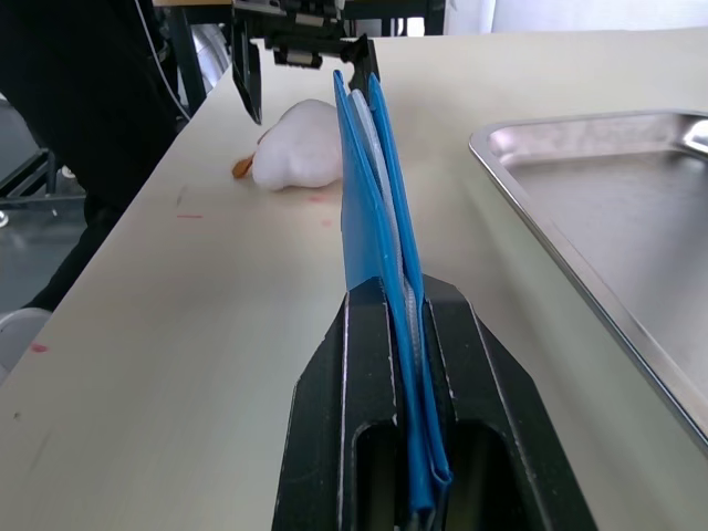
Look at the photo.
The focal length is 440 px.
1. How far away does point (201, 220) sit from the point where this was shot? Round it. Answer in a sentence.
Point (201, 220) is at a depth of 28 cm.
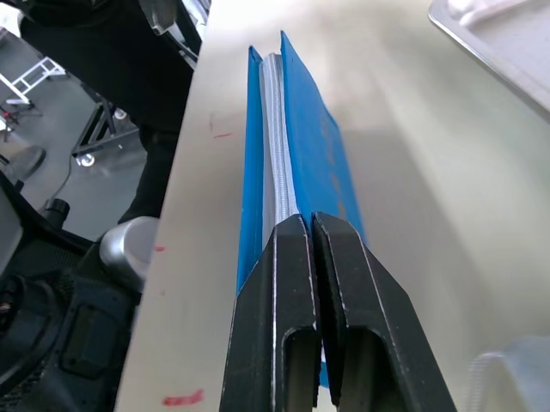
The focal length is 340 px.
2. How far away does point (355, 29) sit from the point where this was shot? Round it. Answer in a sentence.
Point (355, 29) is at a depth of 33 cm.
